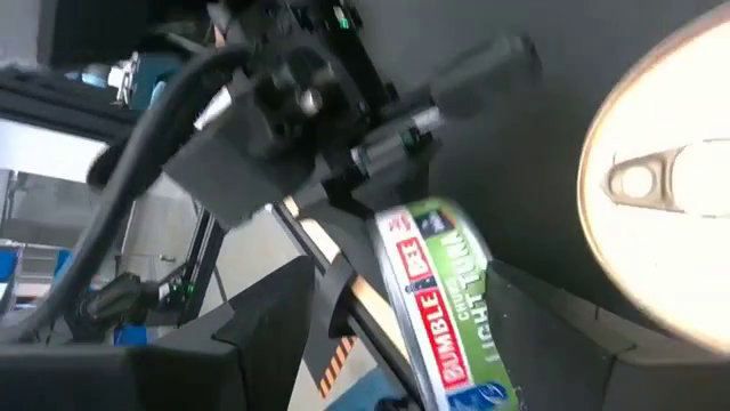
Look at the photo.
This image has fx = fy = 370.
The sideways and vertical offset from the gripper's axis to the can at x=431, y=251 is 1 cm right and 0 cm up.
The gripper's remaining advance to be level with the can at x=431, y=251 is 1 cm.
